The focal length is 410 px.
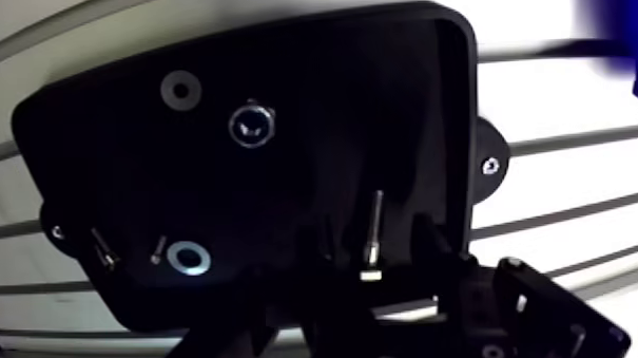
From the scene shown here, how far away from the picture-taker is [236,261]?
0.20 metres

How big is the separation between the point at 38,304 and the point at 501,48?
327mm

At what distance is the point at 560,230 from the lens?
214 millimetres

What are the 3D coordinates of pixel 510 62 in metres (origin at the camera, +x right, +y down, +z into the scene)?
(0.086, -0.052, 0.161)

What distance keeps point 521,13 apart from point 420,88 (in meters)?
0.06

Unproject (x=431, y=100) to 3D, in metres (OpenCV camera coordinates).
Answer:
(0.047, -0.032, 0.162)

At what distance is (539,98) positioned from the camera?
16.9cm

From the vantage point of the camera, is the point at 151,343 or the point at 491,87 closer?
the point at 491,87

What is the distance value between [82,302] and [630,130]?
36.0 centimetres

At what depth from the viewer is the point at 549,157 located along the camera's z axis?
0.19m

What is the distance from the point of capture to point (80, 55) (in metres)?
0.15

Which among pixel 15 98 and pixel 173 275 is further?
pixel 173 275

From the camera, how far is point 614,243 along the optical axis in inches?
8.80

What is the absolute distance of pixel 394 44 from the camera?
0.15 m

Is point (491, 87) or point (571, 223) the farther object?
point (571, 223)

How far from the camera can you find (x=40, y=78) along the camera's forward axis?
0.15 meters

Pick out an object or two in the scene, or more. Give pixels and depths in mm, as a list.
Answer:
- black washer (179, 91): 155 mm
- black tray (310, 106): 161 mm
- silver washer (189, 257): 198 mm
- nut (251, 125): 158 mm

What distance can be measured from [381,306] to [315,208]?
72 mm
